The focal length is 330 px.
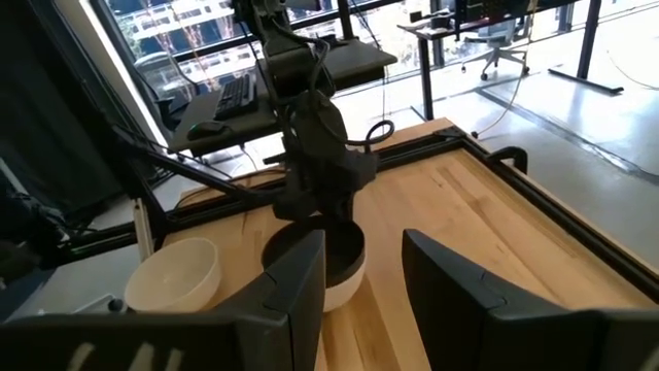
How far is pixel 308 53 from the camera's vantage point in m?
0.444

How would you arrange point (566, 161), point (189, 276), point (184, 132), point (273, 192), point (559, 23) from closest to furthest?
point (189, 276) → point (273, 192) → point (184, 132) → point (566, 161) → point (559, 23)

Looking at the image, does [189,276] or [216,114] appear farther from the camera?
[216,114]

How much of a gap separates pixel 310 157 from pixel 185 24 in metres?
3.479

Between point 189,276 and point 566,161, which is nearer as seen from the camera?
point 189,276

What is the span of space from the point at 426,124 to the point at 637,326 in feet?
3.127

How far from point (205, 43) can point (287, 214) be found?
3.453 meters

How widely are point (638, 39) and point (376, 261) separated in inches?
168.41

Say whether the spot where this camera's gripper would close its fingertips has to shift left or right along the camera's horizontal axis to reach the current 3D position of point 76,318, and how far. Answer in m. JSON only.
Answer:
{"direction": "left", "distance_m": 0.039}

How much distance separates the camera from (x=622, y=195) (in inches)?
67.76

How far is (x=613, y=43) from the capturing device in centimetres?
327.9

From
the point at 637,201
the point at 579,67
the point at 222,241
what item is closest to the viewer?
the point at 222,241

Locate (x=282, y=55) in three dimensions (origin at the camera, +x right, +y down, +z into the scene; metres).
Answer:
(-0.070, -0.172, 0.441)

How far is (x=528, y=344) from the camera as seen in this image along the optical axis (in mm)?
47

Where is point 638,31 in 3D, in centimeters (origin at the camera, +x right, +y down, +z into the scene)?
(309.7, -157.9, 340.4)

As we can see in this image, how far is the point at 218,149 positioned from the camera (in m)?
1.083

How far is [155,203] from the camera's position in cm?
73.8

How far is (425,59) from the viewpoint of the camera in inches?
100.39

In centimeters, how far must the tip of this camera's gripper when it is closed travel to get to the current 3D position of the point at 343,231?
39.2

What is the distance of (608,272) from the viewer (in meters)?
0.454

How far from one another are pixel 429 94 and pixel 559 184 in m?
1.242

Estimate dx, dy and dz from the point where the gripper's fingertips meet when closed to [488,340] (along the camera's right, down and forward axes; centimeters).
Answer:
(1.6, 0.8, -5.2)

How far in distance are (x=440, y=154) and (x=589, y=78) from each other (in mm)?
2984

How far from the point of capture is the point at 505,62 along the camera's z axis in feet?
11.878

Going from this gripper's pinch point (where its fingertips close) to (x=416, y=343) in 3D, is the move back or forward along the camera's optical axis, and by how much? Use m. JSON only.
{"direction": "forward", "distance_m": 0.324}

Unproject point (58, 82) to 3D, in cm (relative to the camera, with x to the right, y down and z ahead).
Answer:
(-47.0, -17.4, 56.1)

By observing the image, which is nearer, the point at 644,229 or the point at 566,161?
the point at 644,229
